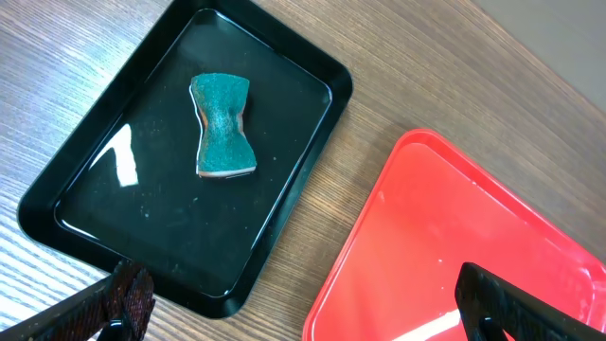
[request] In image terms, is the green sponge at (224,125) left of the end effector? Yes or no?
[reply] Yes.
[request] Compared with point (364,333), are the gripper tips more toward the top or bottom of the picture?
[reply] Top.
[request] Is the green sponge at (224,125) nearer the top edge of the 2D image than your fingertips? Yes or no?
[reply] Yes.
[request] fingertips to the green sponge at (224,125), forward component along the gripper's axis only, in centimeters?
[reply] 19.9
